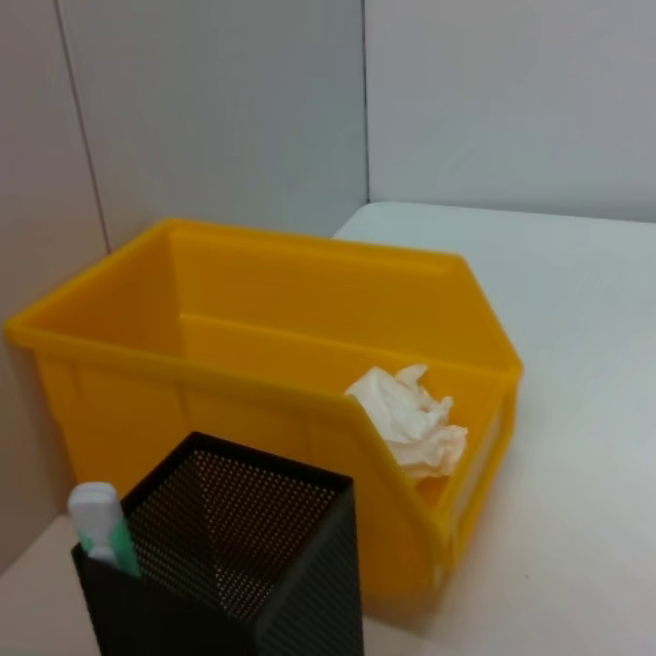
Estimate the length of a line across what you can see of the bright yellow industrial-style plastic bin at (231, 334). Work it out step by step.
True size ≈ 23.7 cm
Edge pixels: (64, 287), (499, 460)
Apparent size = sqrt((499 - 64)^2 + (460 - 287)^2) = 468 px
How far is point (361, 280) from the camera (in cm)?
45.0
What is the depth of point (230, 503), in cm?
33.3
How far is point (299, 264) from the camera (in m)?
0.463
